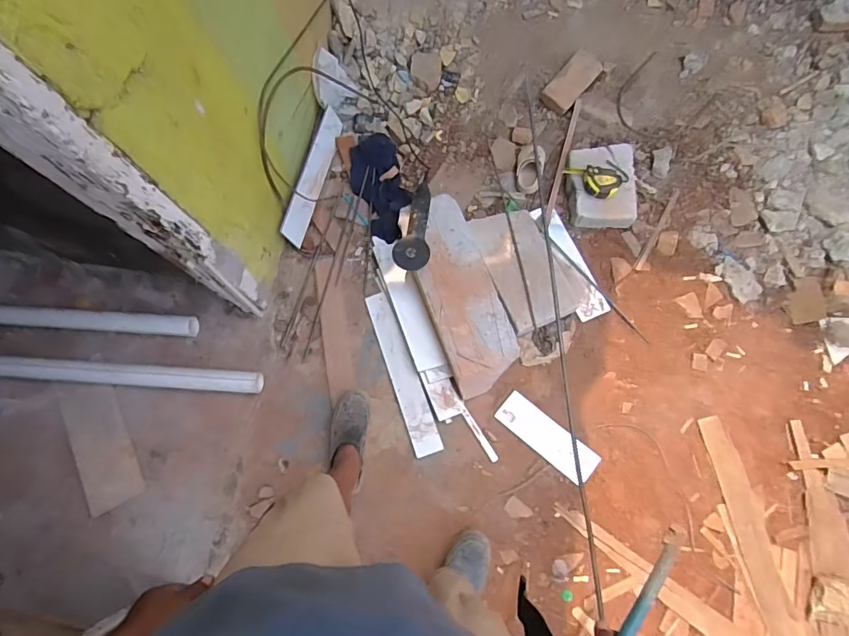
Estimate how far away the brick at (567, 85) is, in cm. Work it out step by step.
Endpoints: (595, 56), (547, 107)
Physical size ≈ 23.5 cm
Apparent size = √((595 - 547)² + (107 - 56)²) = 70 px
Focal length ≈ 470 px
Distance = focal length × physical size / apparent size = 470 × 23.5 / 70 = 157.8 cm
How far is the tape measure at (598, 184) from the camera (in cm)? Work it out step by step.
Endpoints: (563, 172), (624, 182)
Physical size ≈ 18.8 cm
Apparent size = √((624 - 563)² + (182 - 172)²) = 62 px
Distance = focal length × physical size / apparent size = 470 × 18.8 / 62 = 142.5 cm
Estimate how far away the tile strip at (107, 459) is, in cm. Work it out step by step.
Endpoints: (75, 385), (112, 510)
Physical size ≈ 37.0 cm
Apparent size = √((112 - 75)² + (510 - 385)²) = 130 px
Distance = focal length × physical size / apparent size = 470 × 37.0 / 130 = 133.8 cm
